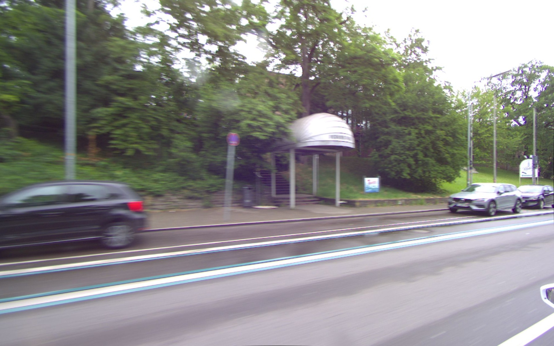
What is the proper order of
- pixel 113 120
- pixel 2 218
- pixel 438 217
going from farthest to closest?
pixel 113 120 → pixel 438 217 → pixel 2 218

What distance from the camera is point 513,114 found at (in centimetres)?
4463

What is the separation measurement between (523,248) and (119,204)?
354 inches

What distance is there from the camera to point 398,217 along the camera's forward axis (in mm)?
11367

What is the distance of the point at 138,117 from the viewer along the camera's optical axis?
13.4 m

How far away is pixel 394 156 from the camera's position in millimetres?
18849

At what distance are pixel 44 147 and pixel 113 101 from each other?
3.62m

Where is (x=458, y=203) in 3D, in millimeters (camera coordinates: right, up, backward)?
(8797, -1353, -13934)

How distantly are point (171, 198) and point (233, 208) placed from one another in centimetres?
268

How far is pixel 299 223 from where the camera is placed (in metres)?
9.91

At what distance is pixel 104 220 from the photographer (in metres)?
6.09

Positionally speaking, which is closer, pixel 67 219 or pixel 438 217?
pixel 67 219

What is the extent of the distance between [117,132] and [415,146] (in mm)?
16951

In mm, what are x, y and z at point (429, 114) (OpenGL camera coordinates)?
(9747, 3753, -18386)

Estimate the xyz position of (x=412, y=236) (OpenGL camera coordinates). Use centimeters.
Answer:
(361, -160, -768)

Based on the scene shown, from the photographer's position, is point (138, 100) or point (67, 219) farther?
point (138, 100)

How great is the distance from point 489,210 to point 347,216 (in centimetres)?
803

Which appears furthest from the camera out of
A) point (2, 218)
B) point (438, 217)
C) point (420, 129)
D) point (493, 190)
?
point (420, 129)

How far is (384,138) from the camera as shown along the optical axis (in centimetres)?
1916

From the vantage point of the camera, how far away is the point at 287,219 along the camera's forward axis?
10.4 meters

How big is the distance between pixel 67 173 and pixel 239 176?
23.7 ft

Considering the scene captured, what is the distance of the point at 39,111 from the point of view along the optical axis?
39.7ft
